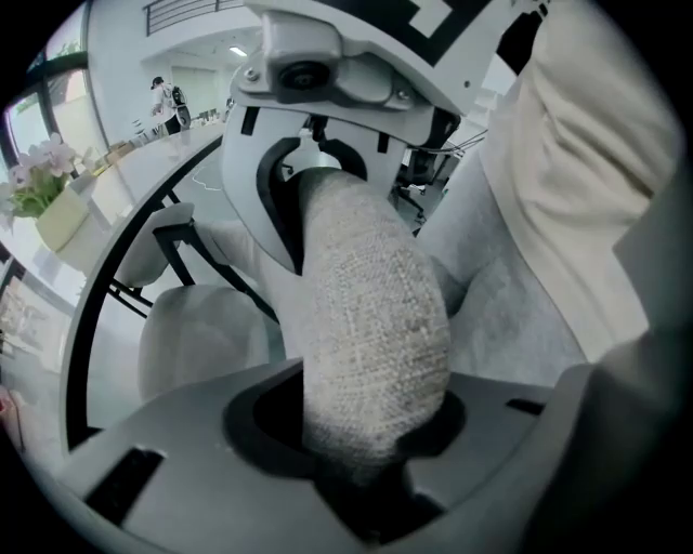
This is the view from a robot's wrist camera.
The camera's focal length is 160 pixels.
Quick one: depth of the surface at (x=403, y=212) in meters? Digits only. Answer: 1.60
